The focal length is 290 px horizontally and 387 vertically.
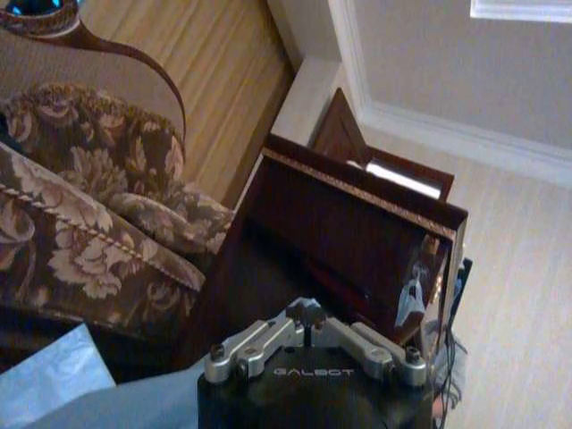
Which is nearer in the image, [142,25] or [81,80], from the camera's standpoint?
[81,80]

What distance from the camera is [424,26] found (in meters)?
2.475

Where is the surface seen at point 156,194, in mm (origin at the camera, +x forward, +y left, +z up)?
(1548, 708, 96)

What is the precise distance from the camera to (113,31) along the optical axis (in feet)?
6.485

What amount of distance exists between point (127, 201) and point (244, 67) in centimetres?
219.2

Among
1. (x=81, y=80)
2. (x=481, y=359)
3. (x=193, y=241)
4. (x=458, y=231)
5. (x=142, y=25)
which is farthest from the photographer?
(x=481, y=359)

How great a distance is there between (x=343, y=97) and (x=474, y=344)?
6.546 feet

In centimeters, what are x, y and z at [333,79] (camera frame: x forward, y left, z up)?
(291.3, -44.1, 104.6)

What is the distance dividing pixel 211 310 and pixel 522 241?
291.1 cm

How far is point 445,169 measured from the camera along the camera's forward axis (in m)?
2.989

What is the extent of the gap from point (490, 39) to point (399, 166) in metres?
1.168

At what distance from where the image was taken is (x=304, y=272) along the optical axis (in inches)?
23.98

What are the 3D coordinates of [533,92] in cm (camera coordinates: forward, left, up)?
(236.6, -199.3, 77.3)

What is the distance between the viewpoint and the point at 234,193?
3402 millimetres

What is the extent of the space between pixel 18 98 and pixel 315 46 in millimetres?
2532

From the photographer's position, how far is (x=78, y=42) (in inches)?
55.35

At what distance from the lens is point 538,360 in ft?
7.354

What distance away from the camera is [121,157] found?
1.361 m

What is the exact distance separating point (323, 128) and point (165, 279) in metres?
2.063

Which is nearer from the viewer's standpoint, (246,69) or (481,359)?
(481,359)

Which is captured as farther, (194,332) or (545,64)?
(545,64)

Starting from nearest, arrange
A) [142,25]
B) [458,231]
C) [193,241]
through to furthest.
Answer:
[458,231] → [193,241] → [142,25]

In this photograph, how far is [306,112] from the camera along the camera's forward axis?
9.533 feet
